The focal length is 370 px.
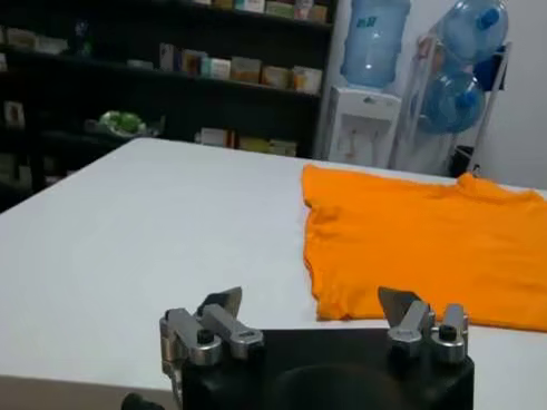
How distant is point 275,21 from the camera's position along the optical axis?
170.0 cm

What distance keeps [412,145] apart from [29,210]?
195.1 centimetres

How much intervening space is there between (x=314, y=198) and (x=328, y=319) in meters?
0.269

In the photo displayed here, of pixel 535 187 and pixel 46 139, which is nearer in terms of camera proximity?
pixel 46 139

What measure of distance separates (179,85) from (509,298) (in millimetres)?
1940

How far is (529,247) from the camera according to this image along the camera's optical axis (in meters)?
0.484

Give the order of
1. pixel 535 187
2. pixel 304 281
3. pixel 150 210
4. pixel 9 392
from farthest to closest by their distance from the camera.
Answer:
1. pixel 535 187
2. pixel 150 210
3. pixel 304 281
4. pixel 9 392

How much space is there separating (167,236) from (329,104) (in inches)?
61.36

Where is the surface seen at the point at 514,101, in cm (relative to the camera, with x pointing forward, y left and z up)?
(193.6, -132.0, 56.4)

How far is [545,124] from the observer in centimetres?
196.4

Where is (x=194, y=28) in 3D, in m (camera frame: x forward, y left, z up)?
(1.926, 0.405, 0.907)

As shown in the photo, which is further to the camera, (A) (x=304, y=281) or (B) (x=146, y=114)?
(B) (x=146, y=114)

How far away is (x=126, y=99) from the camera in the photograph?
2.039 m

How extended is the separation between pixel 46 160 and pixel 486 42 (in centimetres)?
228.7

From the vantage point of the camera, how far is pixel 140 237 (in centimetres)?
40.7

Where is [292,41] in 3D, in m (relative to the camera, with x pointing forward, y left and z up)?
(1.920, -0.101, 0.848)

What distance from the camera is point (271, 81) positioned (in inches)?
74.24

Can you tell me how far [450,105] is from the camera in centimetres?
158.0

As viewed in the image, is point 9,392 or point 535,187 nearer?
point 9,392

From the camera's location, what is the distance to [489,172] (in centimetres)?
208.1

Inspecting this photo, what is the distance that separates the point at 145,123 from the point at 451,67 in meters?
1.583

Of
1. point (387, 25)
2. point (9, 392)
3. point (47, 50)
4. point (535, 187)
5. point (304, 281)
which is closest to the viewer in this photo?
point (9, 392)

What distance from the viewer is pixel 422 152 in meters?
2.049
